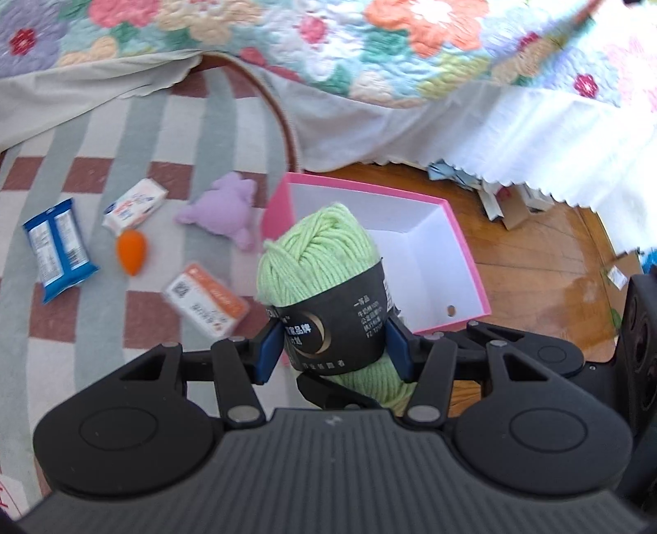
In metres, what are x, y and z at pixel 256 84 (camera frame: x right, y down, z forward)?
(-0.113, -0.251, 0.396)

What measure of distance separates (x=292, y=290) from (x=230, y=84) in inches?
17.26

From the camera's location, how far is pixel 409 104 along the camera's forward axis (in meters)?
0.424

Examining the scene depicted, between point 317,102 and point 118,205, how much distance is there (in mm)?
319

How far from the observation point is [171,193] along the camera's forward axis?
15.08 inches

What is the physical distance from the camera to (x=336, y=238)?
14.8cm

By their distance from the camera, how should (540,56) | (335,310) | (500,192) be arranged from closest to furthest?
1. (335,310)
2. (540,56)
3. (500,192)

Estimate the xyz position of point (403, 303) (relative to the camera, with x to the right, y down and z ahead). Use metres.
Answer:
(0.114, 0.079, 0.475)

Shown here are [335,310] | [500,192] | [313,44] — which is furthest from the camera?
[500,192]

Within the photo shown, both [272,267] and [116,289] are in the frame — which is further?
[116,289]

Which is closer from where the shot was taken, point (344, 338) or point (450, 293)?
point (344, 338)

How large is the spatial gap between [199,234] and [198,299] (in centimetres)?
10.5

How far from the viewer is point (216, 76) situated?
16.82 inches

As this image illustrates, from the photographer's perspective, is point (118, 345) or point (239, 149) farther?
point (239, 149)

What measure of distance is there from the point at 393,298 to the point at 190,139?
1.354 ft

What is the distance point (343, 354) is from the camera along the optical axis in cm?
13.6

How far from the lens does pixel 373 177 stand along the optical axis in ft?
1.973

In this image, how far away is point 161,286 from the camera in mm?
323

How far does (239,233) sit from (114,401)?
0.336 m

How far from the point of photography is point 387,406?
141mm

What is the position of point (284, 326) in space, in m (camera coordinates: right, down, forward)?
(-0.023, 0.035, 0.142)

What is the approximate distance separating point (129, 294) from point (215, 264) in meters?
0.118

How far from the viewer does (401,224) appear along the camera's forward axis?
0.523 meters
